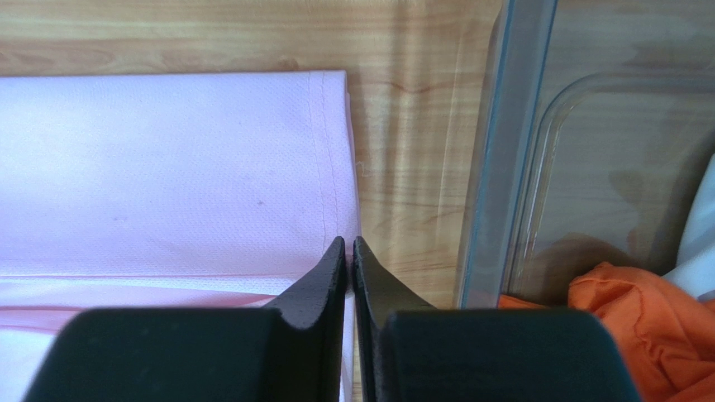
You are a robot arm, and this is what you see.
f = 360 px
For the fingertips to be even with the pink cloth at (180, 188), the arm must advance 0.04 m.
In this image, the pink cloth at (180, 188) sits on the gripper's left.
